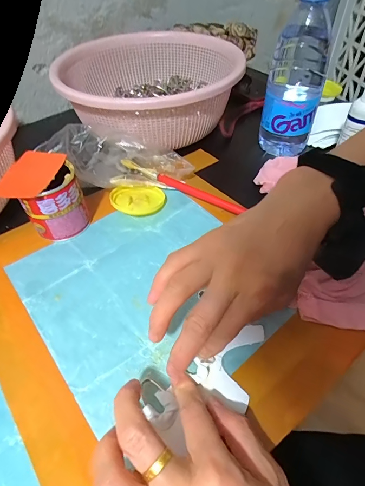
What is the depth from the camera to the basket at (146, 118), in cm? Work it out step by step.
Edges: (52, 61), (228, 100)
Actual span parallel to the image plane ≈ 28.5 cm
Span in pixels = √((228 - 52)² + (100 - 61)²) = 180 px
Focal length ≈ 310 px
Depth = focal length · actual span / span in pixels = 310 · 28.5 / 180 = 49.1 cm
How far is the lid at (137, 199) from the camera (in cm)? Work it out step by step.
Edges: (109, 201), (166, 201)
Actual span parallel to the image plane ≈ 7.0 cm
Span in pixels = 166 - 109 = 57 px
Depth = focal length · actual span / span in pixels = 310 · 7.0 / 57 = 38.1 cm
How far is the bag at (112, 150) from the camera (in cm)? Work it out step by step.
Edges: (45, 142), (182, 180)
Actual span parallel to the image plane ≈ 18.7 cm
Span in pixels = √((182 - 45)² + (180 - 142)²) = 142 px
Depth = focal length · actual span / span in pixels = 310 · 18.7 / 142 = 40.8 cm
